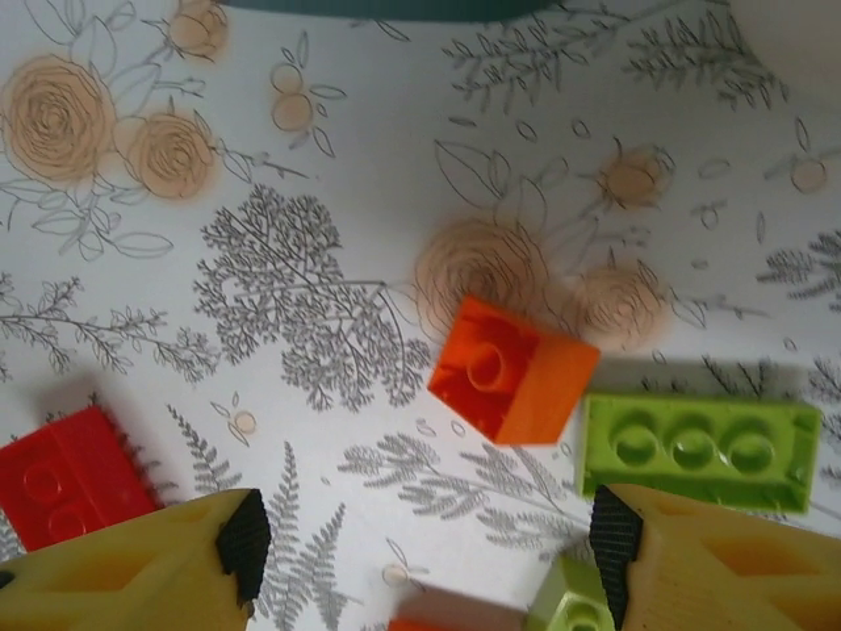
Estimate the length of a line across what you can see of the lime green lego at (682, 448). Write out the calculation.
Real span ≈ 6.2 cm
Opposite edges: (586, 441), (815, 459)
Span in the image = √((815 − 586)² + (459 − 441)²) = 230 px
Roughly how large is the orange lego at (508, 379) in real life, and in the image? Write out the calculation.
Real span ≈ 4.0 cm
Opposite edges: (441, 352), (573, 406)
Span in the image = √((573 − 441)² + (406 − 352)²) = 143 px
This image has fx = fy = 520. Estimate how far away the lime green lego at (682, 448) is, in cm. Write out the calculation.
Depth = focal length × real span ÷ span in the image = 520 × 6.2 ÷ 230 = 14.0 cm
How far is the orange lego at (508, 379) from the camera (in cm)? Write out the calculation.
Depth = focal length × real span ÷ span in the image = 520 × 4.0 ÷ 143 = 14.5 cm
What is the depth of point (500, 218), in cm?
15.5
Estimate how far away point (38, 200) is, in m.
0.17
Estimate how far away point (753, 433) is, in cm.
14.3
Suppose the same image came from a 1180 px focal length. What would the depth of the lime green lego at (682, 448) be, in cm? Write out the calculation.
Depth = focal length × real span ÷ span in the image = 1180 × 6.2 ÷ 230 = 31.8 cm
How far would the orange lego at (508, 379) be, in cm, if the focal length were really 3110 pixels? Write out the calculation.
Depth = focal length × real span ÷ span in the image = 3110 × 4.0 ÷ 143 = 87.0 cm
